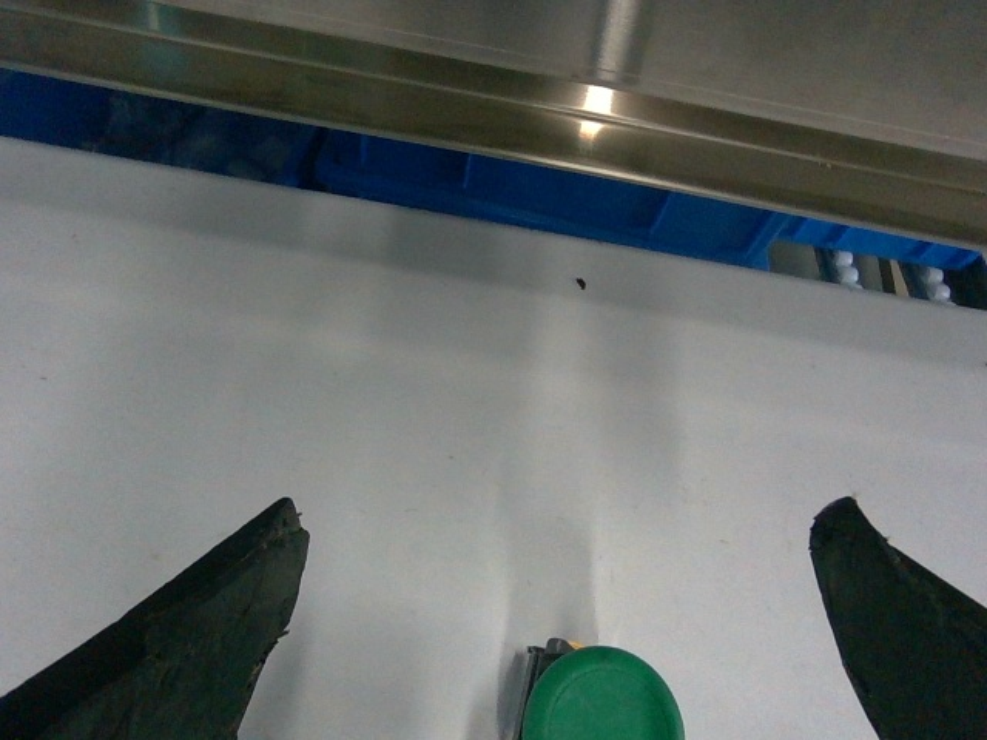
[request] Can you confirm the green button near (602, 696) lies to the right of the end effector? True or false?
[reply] True.
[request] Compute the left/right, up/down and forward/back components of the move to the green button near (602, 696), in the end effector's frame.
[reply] Right by 1.3 cm, down by 6.1 cm, forward by 0.8 cm.
